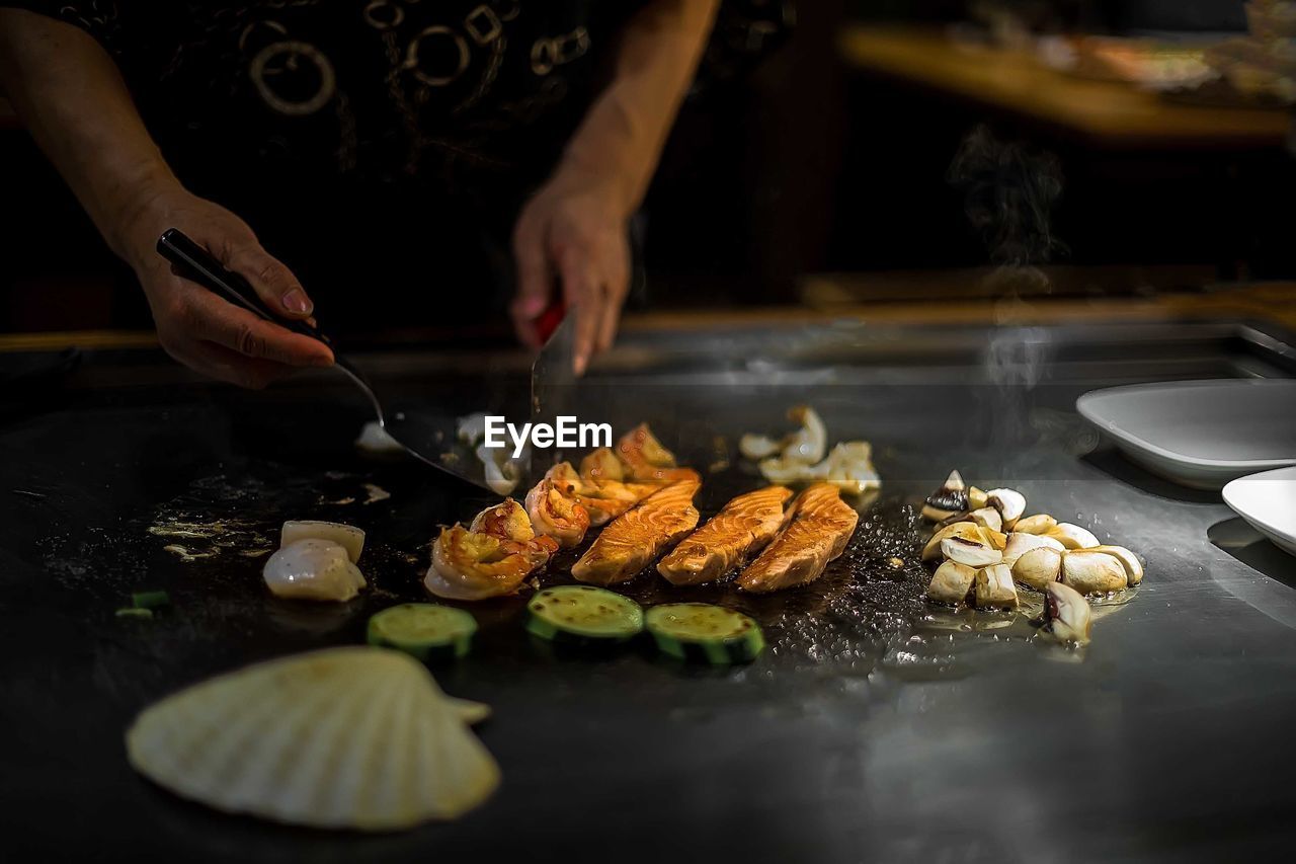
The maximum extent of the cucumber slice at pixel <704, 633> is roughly 4.5 centimeters.
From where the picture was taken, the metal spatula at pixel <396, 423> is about 86.4 centimeters away.
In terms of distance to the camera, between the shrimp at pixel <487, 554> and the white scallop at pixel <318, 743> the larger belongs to the shrimp.
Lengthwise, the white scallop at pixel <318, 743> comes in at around 12.1 centimeters.
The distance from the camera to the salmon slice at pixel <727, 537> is 76.7 centimeters.
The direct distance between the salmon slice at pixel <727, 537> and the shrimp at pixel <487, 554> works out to 10.1 centimeters.
